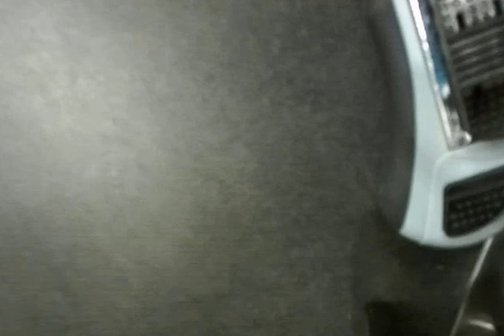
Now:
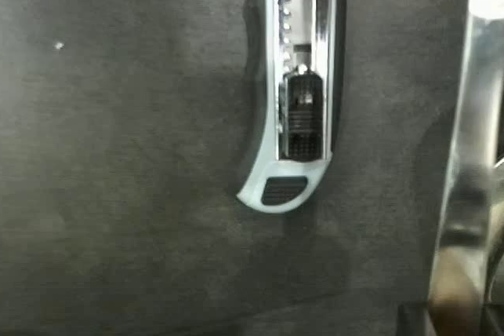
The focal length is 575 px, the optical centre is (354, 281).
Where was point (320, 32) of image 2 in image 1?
out of view
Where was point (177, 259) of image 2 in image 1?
out of view
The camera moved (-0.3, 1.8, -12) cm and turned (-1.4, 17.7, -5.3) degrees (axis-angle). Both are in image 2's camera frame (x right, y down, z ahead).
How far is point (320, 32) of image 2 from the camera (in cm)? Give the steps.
Same point in image 1: out of view, so can't triangulate
Depth ≈ 22.4 cm
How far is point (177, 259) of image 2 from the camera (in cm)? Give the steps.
Same point in image 1: out of view, so can't triangulate
Depth ≈ 27.4 cm
